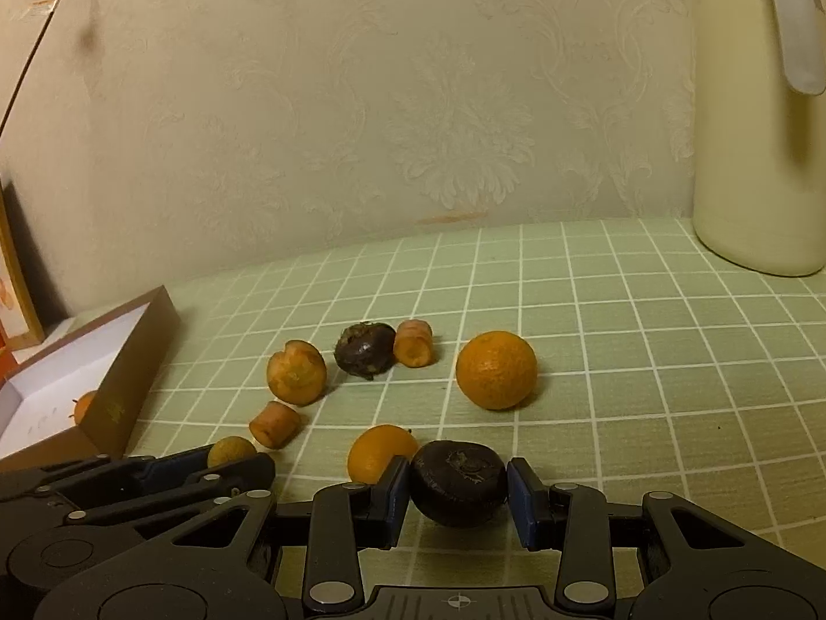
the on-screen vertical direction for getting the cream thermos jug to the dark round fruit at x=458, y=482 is down
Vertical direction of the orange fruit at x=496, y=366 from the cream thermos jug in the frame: down
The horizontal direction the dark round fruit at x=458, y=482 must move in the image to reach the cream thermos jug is right.
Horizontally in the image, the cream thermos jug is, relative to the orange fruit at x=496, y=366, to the right.
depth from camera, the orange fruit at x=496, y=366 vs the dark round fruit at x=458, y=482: farther
